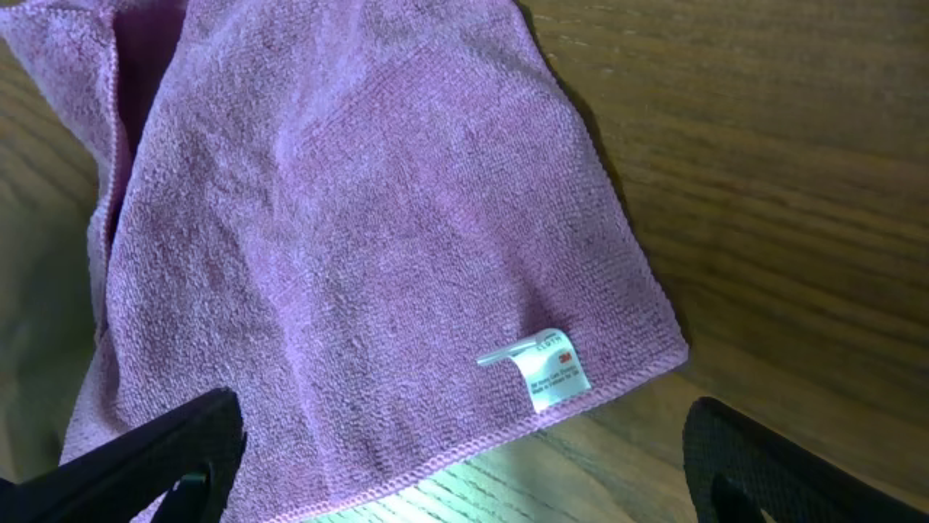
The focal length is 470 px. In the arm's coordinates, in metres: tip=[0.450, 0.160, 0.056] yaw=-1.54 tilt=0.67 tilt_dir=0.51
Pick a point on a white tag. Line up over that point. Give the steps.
White tag: pixel (543, 355)
Where the gripper would land: (527, 395)
Offset right in the image ≈ 0.005 m
Offset up in the image ≈ 0.013 m
Image right, in the arm's axes = (cos(yaw), sin(yaw)) = (cos(-1.54), sin(-1.54)) = (0.031, -1.000)
Image up, in the arm's axes = (-sin(yaw), cos(yaw)) = (1.000, 0.031)
Move = offset right · image right + offset up · image up = 0.005 · (0.031, -1.000) + 0.013 · (1.000, 0.031) = (0.013, -0.005) m
New position = tip + move = (0.450, 0.160) + (0.013, -0.005) = (0.463, 0.155) m
Length of the move = √(0.013² + (-0.005)²) = 0.014 m
Already lined up (within 0.02 m)? 0.014 < 0.02, so yes
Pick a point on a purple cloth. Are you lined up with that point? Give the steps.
Purple cloth: pixel (356, 224)
Where the gripper would land: (527, 395)
Offset right in the image ≈ -0.066 m
Offset up in the image ≈ 0.061 m
Image right, in the arm's axes = (cos(yaw), sin(yaw)) = (cos(-1.54), sin(-1.54)) = (0.031, -1.000)
Image up, in the arm's axes = (-sin(yaw), cos(yaw)) = (1.000, 0.031)
Move = offset right · image right + offset up · image up = -0.066 · (0.031, -1.000) + 0.061 · (1.000, 0.031) = (0.059, 0.068) m
New position = tip + move = (0.450, 0.160) + (0.059, 0.068) = (0.509, 0.228) m
Length of the move = √(0.059² + 0.068²) = 0.090 m
Lined up (within 0.02 m)? 0.090 ≥ 0.02, so no
